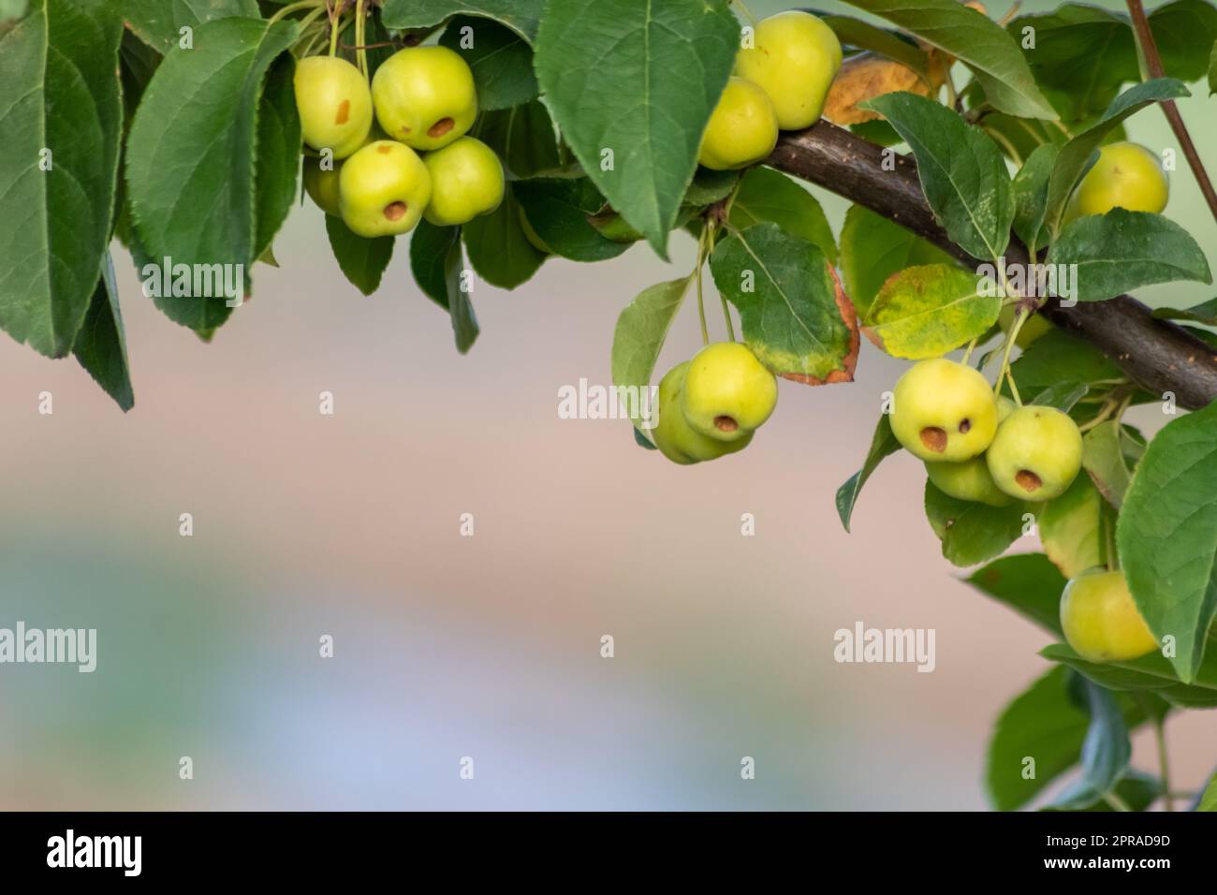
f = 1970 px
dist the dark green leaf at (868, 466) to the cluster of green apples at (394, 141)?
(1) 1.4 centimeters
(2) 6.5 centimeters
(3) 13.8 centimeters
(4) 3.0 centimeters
(3) 13.8 centimeters
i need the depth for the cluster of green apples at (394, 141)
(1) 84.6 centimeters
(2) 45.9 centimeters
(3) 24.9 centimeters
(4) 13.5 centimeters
(2) 45.9 centimeters
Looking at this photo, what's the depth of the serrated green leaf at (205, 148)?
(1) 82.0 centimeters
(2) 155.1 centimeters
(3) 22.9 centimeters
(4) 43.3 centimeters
(4) 43.3 centimeters
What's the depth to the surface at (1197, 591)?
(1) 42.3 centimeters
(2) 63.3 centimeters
(1) 42.3 centimeters
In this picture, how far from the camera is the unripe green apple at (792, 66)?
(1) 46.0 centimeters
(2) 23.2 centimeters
(1) 46.0 centimeters
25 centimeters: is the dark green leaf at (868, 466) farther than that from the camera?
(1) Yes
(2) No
(1) Yes
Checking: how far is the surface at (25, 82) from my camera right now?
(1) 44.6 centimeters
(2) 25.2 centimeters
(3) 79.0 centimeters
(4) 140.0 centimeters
(1) 44.6 centimeters
